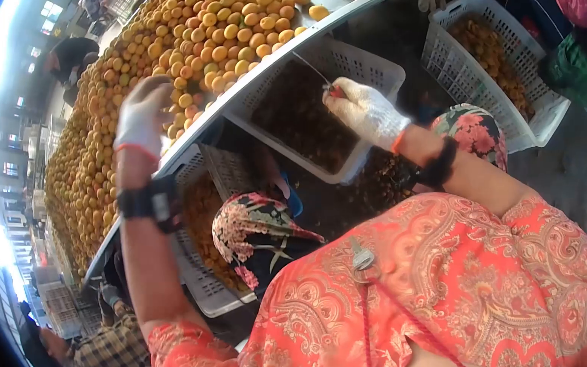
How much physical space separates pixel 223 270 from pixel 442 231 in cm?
81.1

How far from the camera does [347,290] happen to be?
0.208 meters

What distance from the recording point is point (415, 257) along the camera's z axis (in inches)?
7.32

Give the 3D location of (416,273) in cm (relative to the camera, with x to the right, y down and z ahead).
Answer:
(10.7, 8.3, 17.4)

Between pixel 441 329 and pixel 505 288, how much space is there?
6.1 centimetres

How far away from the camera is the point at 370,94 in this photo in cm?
27.9

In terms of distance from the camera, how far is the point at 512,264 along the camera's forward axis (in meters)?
0.111

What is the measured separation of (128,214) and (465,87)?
0.936 meters

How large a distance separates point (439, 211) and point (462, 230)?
35 millimetres

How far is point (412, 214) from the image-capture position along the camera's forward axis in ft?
0.742

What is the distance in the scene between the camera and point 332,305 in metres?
0.202

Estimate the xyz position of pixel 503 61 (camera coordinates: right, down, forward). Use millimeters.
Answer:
(781, -449, 498)

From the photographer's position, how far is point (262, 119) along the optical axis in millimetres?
902

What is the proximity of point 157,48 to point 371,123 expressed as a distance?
700mm

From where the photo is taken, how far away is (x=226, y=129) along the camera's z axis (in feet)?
3.380

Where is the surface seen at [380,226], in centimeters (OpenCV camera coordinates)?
(9.8, 5.1, 24.9)

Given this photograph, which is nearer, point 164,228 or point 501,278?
point 501,278

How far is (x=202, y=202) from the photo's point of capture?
89.9 cm

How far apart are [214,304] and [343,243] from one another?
69.2 cm
